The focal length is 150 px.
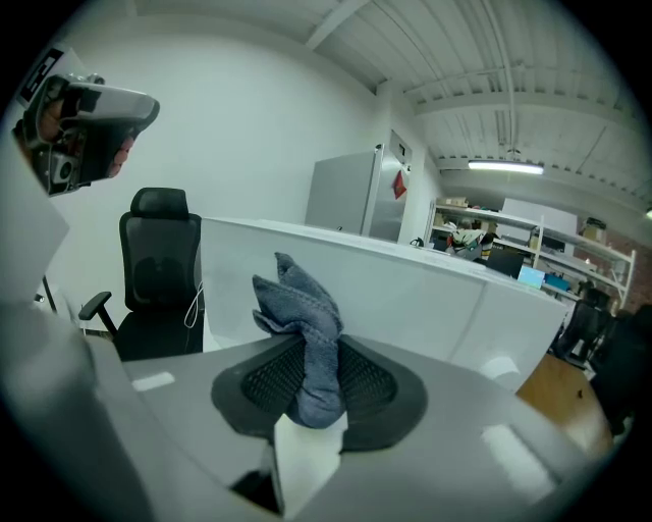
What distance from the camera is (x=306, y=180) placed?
3.765 ft

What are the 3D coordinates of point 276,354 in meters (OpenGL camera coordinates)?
(-0.025, -0.050, -0.072)

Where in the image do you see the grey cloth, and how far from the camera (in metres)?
(301, 306), 0.099 metres

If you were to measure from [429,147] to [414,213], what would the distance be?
5.750 feet

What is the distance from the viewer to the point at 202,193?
2.542 ft

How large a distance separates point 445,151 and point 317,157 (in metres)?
2.839

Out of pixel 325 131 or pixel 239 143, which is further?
pixel 325 131

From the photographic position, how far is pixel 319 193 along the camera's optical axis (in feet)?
3.368

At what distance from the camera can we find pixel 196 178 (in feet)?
2.378

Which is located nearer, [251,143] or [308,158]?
[251,143]

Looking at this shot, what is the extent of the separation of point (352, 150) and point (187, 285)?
1735mm

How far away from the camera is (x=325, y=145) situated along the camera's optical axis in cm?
114.0

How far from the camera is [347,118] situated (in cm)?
116.5

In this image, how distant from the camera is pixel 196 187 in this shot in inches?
29.17

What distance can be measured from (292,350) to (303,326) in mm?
17

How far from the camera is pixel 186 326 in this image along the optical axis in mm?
648

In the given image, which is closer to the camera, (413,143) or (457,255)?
(457,255)

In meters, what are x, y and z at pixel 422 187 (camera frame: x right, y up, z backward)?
(1.669, 1.235, -2.228)
